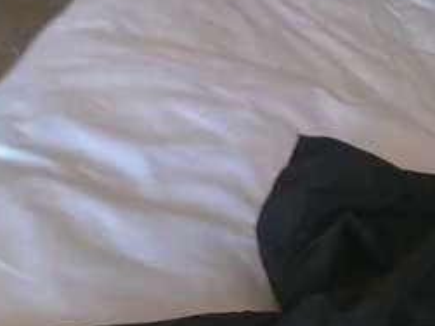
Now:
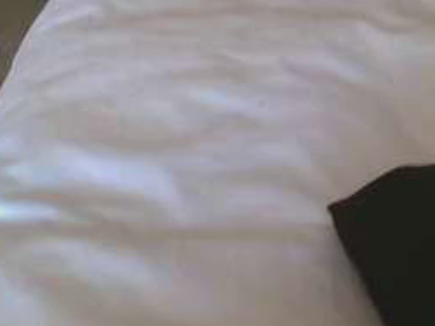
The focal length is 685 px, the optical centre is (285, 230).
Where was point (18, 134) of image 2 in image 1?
[29, 101]
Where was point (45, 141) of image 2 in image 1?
[51, 112]
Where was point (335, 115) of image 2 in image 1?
[283, 152]
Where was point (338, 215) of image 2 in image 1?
[268, 217]
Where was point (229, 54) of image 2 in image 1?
[211, 87]
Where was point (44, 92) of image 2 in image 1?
[55, 76]
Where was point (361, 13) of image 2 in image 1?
[323, 84]
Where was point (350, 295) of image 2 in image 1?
[264, 275]
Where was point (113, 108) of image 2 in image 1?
[110, 102]
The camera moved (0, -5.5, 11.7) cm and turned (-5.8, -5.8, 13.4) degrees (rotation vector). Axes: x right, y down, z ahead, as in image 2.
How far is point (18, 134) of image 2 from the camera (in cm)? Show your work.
Match in image 1: (29, 101)
Lens distortion: small
With the camera's turn undone = (29, 101) rotated by (5.8, 5.8, -13.4) degrees = (70, 89)
Parallax in x = 70 - 18 = 52 px
Pixels from centre = 70 - 285 = -215 px
Depth = (focal length * move right - pixels from centre * move ahead) / parallax = (685 * 0 - (-215) * 11.7) / 52 = (0 - (-2515.5)) / 52 = 2515.5 / 52 = 48.4 cm
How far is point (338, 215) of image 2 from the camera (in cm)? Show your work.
Match in image 1: (268, 217)
Lens distortion: small
With the camera's turn undone = (268, 217) rotated by (5.8, 5.8, -13.4) degrees = (326, 144)
Parallax in y = 144 - 215 = -71 px
Pixels from centre = 144 - 230 = -86 px
Depth = (focal length * move down - pixels from centre * move ahead) / parallax = (685 * (-5.5) - (-86) * 11.7) / (-71) = (-3767.5 - (-1006.2)) / (-71) = -2761.3 / (-71) = 38.9 cm
